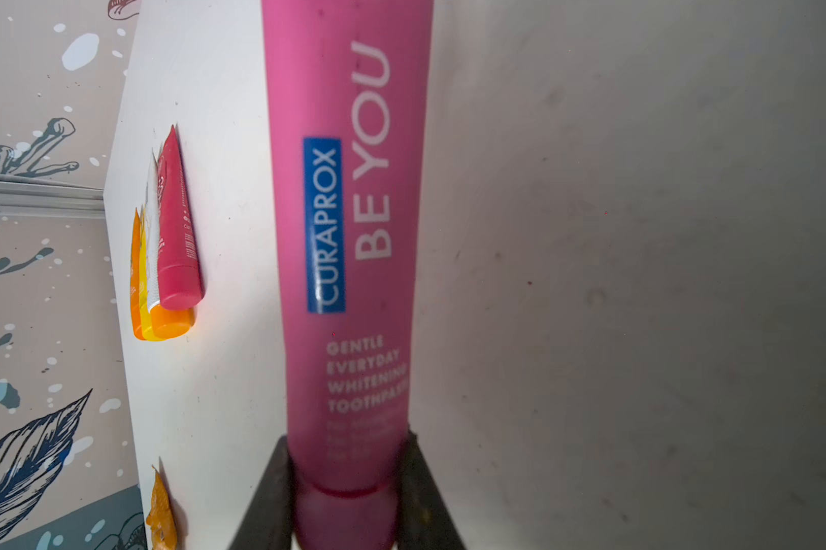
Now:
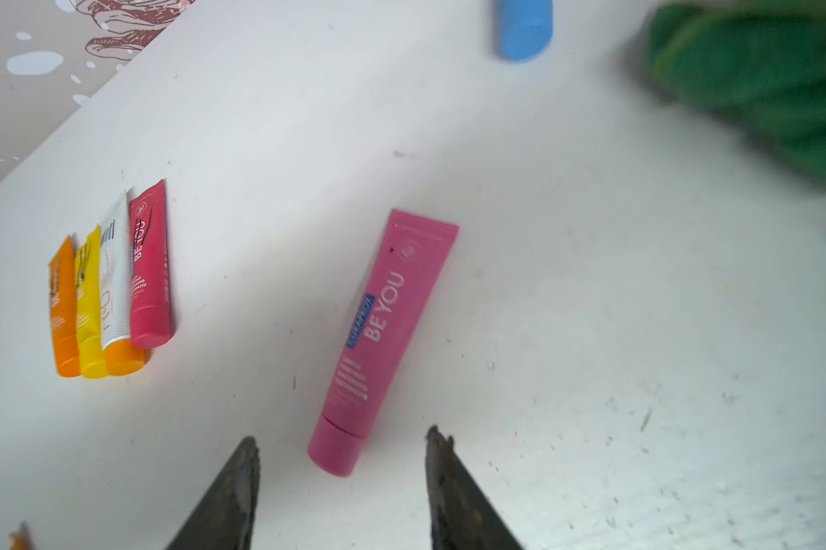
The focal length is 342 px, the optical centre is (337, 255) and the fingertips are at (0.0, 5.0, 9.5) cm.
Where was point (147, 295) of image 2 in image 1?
[167, 254]
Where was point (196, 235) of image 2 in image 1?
[204, 176]
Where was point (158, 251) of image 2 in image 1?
[176, 205]
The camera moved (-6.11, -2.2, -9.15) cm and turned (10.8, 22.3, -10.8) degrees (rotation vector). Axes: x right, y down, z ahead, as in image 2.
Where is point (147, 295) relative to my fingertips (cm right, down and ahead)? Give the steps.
In image 1: (167, 254)
Lens distortion: small
Corrected for the turn = (167, 254) rotated by (-10.8, -22.3, 10.8) degrees = (-58, 271)
Disparity in x = -58 - 147 = -205 px
Pixels from centre = -58 - 337 = -395 px
Depth = (focal length * move right - pixels from centre * move ahead) / disparity = (342 * (-6.11) - (-395) * (-9.15)) / (-205) = (-2089.62 - 3614.25) / (-205) = -5703.87 / (-205) = 27.8 cm
Right of the camera: about -15.5 cm
Down from the camera: about 3.0 cm
Offset = (right, down, depth) - fingertips = (-15.5, 3.0, 27.8) - (0.0, 5.0, 9.5) = (-15.5, -2.0, 18.3) cm
Between the fingers? no
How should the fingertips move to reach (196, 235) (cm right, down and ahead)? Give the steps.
In image 1: (204, 176)
Lens distortion: small
Corrected for the turn = (204, 176) rotated by (-10.8, -22.3, 10.8) degrees = (40, 187)
Disparity in x = 40 - 196 = -156 px
Pixels from centre = 40 - 337 = -297 px
Depth = (focal length * move right - pixels from centre * move ahead) / disparity = (342 * (-6.11) - (-297) * (-9.15)) / (-156) = (-2089.62 - 2717.55) / (-156) = -4807.17 / (-156) = 30.8 cm
Right of the camera = (x - centre x) * depth / focal length = (196 - 337) * 30.8 / 342 = -12.7 cm
Down from the camera = (y - centre y) * depth / focal length = (235 - 255) * 30.8 / 342 = -1.8 cm
Offset = (right, down, depth) - fingertips = (-12.7, -1.8, 30.8) - (0.0, 5.0, 9.5) = (-12.7, -6.8, 21.3) cm
Between the fingers? no
